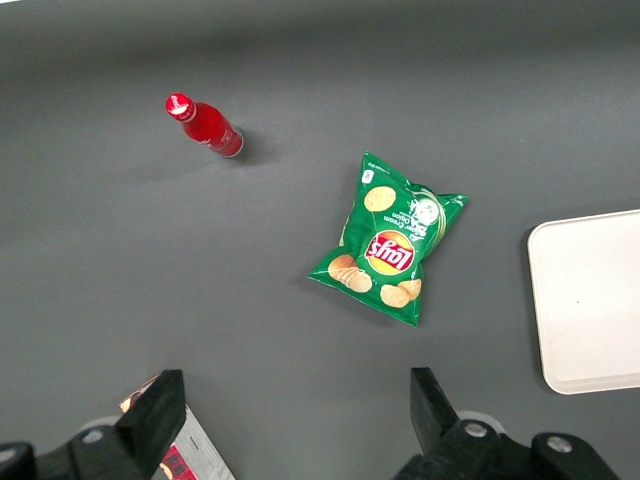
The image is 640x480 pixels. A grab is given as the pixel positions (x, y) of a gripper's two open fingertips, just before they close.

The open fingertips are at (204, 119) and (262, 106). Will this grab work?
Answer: No

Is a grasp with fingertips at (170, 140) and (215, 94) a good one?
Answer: Yes

